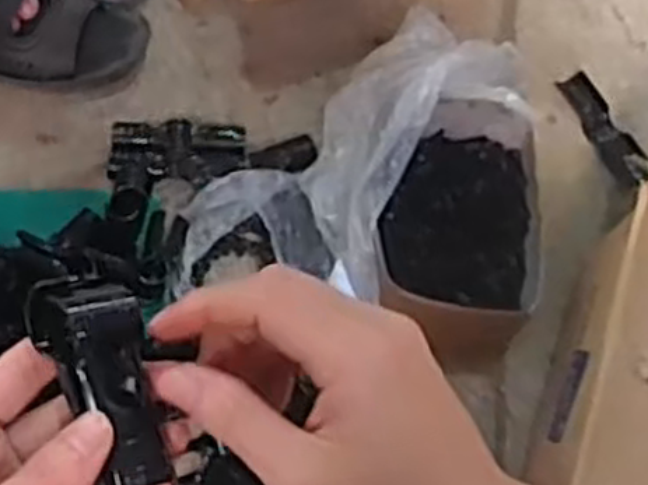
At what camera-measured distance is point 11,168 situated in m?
0.98

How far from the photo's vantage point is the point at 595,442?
2.734 feet

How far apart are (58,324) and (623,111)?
863 mm

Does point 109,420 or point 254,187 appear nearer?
point 109,420

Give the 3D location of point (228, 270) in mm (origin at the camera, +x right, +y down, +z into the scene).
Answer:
(-91, 26, 985)

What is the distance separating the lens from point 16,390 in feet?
1.29

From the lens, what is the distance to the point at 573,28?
118.3 cm

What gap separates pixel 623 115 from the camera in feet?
3.73

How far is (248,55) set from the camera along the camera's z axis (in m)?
1.11

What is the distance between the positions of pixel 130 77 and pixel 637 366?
0.55 meters

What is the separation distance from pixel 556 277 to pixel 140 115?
1.423 ft

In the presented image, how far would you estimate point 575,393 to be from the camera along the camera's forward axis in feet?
2.89

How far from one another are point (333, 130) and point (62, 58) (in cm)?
27.0

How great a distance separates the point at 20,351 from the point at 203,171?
2.023 feet

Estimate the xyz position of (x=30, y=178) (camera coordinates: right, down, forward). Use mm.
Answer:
(-281, -63, 983)

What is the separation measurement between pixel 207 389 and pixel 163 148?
2.127 feet

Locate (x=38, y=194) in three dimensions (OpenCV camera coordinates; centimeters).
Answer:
(-27.4, -4.7, 98.6)

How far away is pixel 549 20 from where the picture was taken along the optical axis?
1.18 metres

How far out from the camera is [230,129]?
1023 millimetres
